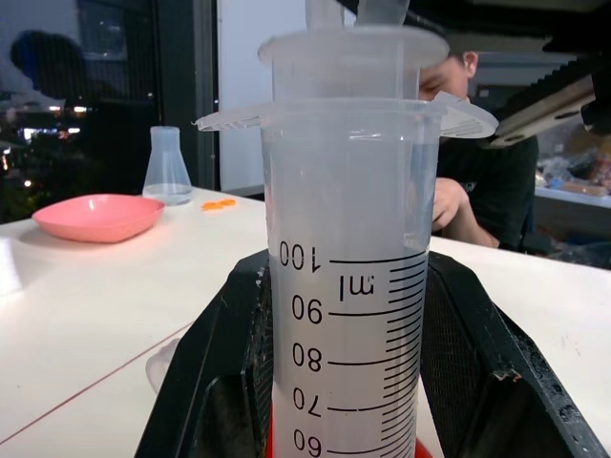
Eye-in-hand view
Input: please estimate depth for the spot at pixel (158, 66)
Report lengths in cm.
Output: 111.5 cm.
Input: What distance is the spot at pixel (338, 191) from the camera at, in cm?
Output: 7.0 cm.
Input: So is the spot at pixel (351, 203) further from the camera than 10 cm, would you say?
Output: No.
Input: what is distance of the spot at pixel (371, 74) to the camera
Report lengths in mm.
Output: 72 mm.
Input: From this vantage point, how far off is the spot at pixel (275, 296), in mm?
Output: 82 mm.
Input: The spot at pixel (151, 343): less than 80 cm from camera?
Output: Yes.
